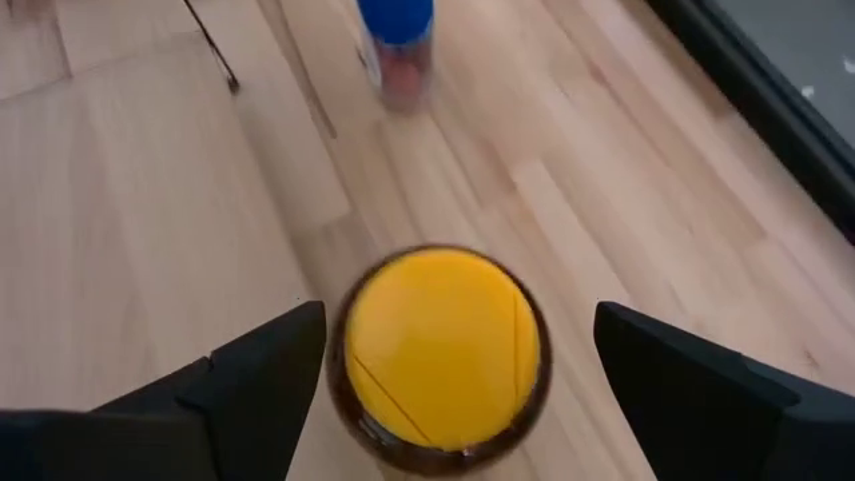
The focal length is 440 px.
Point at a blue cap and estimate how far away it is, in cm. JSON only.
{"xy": [396, 19], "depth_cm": 21.3}
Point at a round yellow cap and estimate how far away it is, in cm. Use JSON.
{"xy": [441, 336], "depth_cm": 10.4}
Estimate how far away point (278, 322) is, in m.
0.09
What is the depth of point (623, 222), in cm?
25.5
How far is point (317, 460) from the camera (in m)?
0.18
